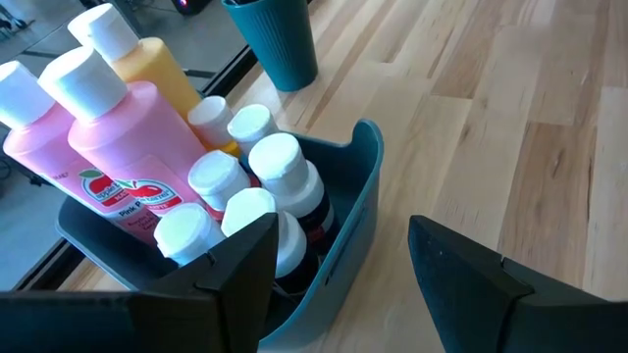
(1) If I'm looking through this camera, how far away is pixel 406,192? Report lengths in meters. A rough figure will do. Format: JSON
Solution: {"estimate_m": 0.24}
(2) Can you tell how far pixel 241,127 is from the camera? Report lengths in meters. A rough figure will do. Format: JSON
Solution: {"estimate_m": 0.18}
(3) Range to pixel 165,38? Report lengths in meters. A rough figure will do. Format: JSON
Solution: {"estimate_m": 2.87}
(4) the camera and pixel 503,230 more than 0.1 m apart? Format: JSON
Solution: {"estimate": true}
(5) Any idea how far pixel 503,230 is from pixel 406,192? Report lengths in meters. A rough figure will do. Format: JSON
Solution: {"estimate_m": 0.07}
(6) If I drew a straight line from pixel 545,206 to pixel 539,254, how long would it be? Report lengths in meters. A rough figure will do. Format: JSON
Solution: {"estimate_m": 0.04}
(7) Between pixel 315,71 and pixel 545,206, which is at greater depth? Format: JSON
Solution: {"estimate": "pixel 315,71"}
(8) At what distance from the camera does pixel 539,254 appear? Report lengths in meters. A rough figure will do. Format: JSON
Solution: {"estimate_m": 0.19}
